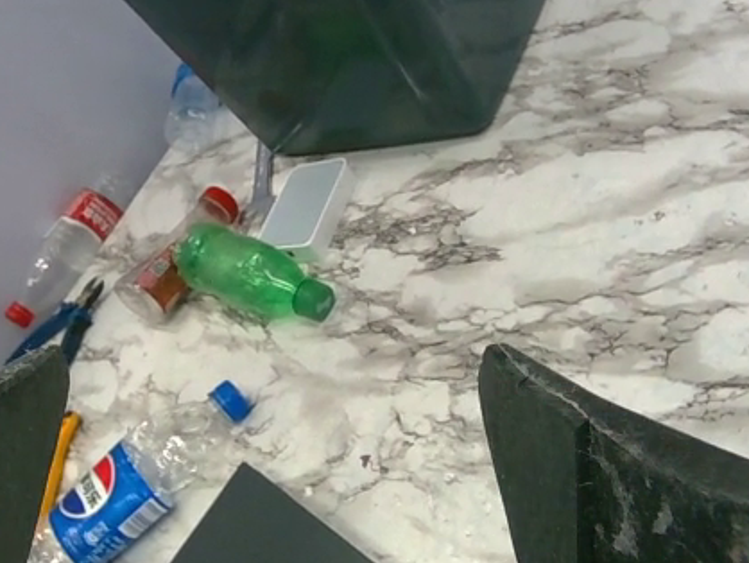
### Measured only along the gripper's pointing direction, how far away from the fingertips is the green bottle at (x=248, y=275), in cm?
28.9 centimetres

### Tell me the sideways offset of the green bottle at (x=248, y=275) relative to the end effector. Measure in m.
0.033 metres left

